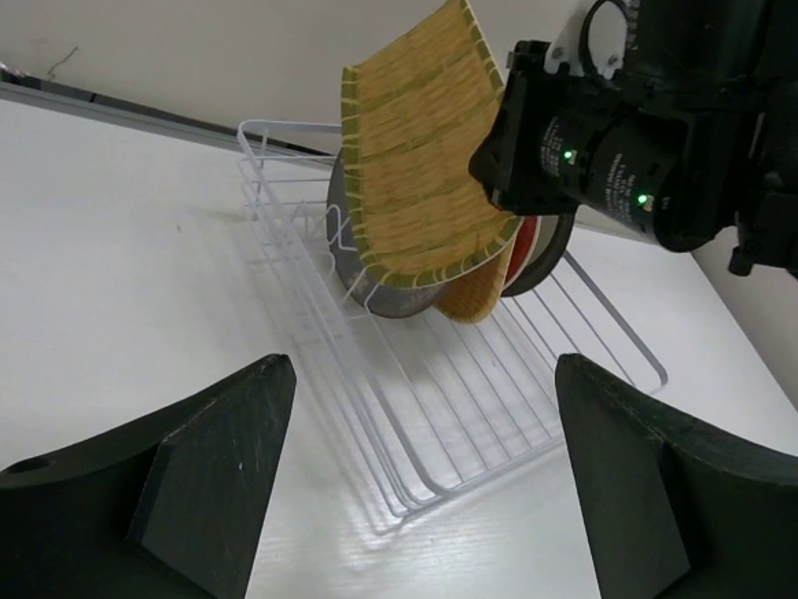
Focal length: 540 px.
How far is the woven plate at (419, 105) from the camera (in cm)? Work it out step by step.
Actual size ≈ 20.5 cm
Edge pixels: (411, 30), (442, 281)
Size in the image = √((442 − 411)² + (281 − 30)²) = 253 px
Depth = focal length × actual size ÷ size in the image = 540 × 20.5 ÷ 253 = 43.8 cm
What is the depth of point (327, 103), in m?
0.697
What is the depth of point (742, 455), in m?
0.076
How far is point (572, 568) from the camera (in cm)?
48.1
